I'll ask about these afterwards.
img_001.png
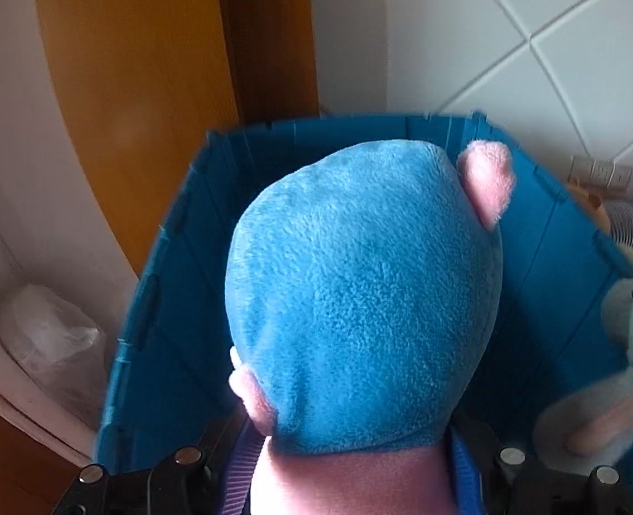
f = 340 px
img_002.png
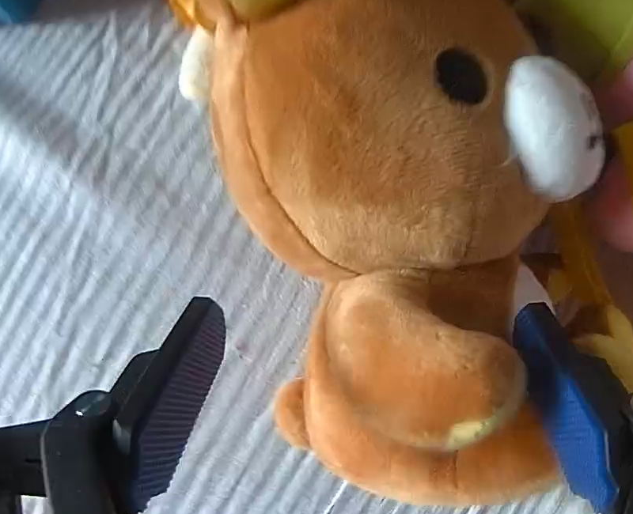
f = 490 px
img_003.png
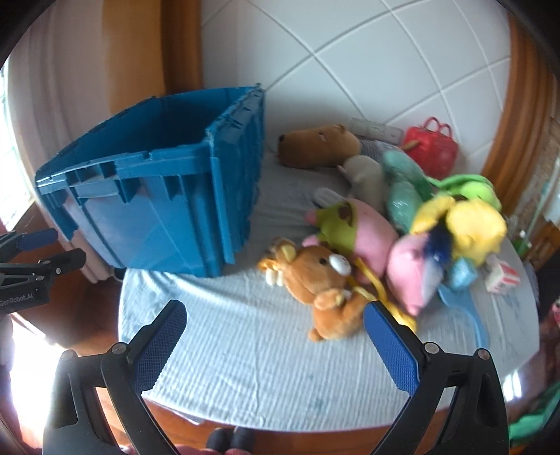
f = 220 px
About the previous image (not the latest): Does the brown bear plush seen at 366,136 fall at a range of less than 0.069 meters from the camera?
No

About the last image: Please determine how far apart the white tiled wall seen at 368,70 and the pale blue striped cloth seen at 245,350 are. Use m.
1.004

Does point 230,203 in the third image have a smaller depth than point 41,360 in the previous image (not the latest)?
No

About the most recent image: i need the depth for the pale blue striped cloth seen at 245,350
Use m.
0.336

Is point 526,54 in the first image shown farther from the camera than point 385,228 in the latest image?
Yes

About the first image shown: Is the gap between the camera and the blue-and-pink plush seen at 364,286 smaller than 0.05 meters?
No

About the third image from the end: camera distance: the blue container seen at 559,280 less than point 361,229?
No

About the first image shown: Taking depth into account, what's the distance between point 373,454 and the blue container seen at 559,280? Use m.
0.319

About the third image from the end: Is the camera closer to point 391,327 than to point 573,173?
Yes

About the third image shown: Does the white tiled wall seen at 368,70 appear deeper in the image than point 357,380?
Yes

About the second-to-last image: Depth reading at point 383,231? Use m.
0.108

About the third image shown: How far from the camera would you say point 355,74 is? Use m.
0.636

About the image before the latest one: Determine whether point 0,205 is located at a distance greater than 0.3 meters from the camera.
No

